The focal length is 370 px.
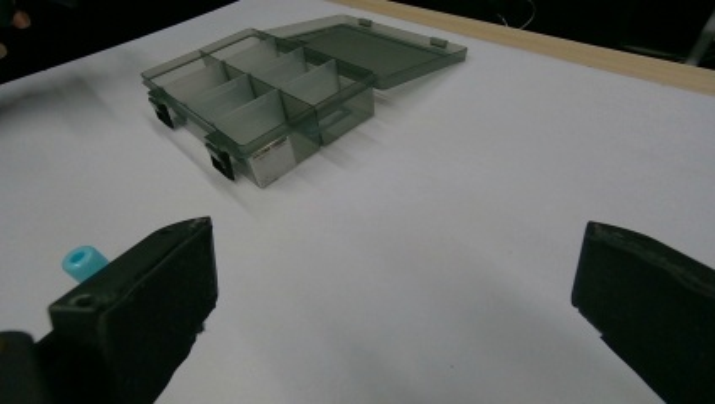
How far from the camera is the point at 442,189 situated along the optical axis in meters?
0.257

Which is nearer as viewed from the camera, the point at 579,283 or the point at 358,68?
the point at 579,283

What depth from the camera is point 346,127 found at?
31.2 centimetres

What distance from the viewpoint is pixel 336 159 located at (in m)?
0.296

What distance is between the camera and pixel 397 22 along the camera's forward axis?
49.2 cm

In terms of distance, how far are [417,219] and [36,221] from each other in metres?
0.294

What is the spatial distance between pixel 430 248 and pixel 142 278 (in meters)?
0.180

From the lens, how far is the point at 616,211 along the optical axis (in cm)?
22.4

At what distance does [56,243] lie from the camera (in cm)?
26.6

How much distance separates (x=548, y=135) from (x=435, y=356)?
0.646 ft

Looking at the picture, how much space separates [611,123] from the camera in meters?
0.283

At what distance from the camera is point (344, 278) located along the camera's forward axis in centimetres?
21.6

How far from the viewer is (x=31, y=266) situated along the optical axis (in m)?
0.252

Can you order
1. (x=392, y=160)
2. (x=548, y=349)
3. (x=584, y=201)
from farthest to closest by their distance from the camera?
(x=392, y=160)
(x=584, y=201)
(x=548, y=349)

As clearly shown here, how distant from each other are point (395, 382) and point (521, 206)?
0.451ft

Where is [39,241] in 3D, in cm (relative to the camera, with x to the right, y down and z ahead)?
(-23.4, 2.9, 26.9)

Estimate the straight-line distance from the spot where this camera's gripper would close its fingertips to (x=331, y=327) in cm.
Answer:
10.5

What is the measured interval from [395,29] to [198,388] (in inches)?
16.46

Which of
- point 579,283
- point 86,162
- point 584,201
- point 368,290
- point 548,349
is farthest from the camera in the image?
point 86,162

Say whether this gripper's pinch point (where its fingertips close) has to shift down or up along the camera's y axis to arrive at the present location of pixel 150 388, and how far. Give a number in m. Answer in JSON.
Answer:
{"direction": "down", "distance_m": 0.026}

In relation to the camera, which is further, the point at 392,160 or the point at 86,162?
the point at 86,162

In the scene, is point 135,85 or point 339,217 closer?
point 339,217

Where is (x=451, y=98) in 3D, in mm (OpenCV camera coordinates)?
(87, -95, 337)

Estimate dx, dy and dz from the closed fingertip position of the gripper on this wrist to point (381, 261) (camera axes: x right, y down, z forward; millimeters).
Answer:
(6, 30, 109)

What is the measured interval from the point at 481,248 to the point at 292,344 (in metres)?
0.121

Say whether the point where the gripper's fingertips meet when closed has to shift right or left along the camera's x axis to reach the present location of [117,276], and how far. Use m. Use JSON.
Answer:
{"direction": "left", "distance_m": 0.050}

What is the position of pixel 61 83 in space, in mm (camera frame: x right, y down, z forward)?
(-385, -155, 474)
